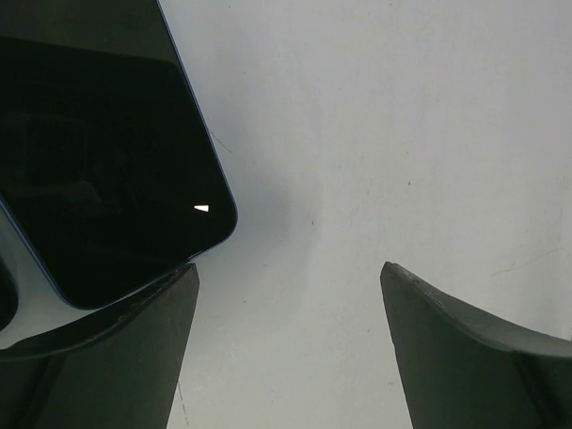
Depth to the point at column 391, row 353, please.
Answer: 9.4 in.
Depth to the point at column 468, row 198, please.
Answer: 10.5 in.
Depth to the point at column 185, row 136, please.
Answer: 5.6 in.
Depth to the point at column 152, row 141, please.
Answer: 5.4 in.
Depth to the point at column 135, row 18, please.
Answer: 5.1 in.
